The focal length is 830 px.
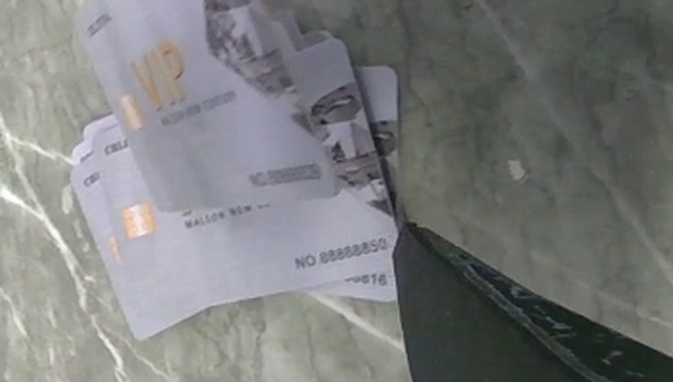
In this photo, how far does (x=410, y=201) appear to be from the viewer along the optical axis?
0.19 m

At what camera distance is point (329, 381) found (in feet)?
0.68

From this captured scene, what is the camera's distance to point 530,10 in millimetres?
175

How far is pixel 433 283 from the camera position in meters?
0.13

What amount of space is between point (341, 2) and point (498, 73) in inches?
1.60

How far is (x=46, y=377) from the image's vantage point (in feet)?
0.85

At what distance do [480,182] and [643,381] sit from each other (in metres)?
0.10

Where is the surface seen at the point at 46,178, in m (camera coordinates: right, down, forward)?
(-0.091, -0.004, 0.250)

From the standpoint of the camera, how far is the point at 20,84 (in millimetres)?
252

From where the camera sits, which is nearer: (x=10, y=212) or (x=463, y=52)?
(x=463, y=52)

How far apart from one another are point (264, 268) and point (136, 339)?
0.06 m

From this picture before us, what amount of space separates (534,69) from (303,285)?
0.07 metres

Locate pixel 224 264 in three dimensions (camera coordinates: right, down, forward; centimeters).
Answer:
(-2.9, 1.9, 21.3)

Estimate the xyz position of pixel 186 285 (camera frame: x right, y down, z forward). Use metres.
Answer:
(-0.041, 0.025, 0.221)

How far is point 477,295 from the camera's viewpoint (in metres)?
0.11

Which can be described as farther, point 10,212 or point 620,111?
point 10,212

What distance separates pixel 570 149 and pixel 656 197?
0.059 ft

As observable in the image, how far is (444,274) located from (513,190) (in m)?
0.06

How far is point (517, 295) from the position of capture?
0.11m

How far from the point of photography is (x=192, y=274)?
0.22 m
